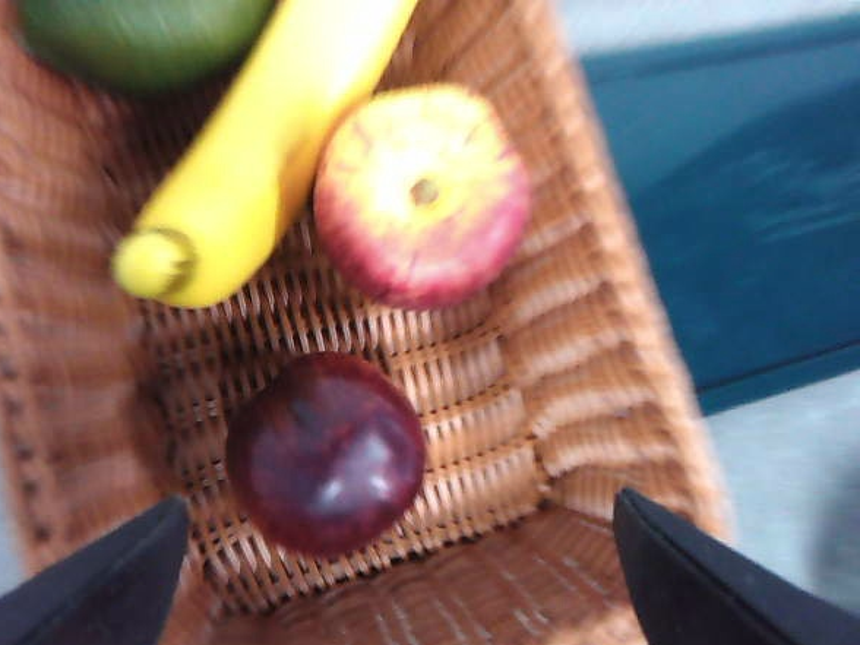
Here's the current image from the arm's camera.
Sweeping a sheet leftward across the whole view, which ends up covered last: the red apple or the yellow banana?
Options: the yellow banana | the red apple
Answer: the yellow banana
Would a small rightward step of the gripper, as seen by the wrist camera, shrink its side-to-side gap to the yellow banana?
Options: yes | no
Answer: no
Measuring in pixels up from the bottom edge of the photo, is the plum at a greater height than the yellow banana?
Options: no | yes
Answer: no
